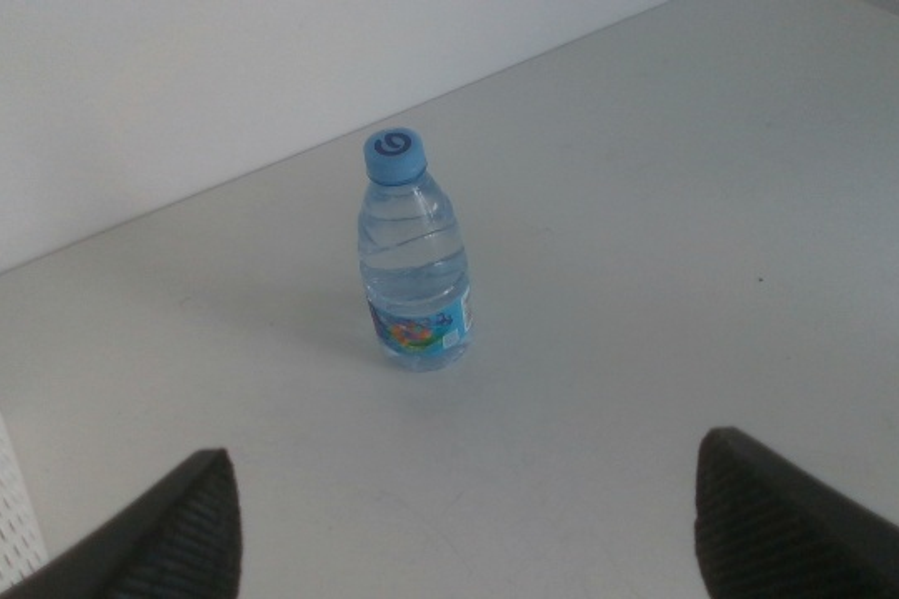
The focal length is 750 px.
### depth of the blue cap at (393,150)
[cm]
Around 38.5 centimeters.

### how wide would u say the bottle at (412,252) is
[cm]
Around 6.1 centimeters.

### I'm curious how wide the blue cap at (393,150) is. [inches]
Around 1.2 inches.

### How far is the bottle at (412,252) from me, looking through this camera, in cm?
Around 41.7 centimeters.

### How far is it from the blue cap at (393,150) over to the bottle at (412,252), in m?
Around 0.059 meters.

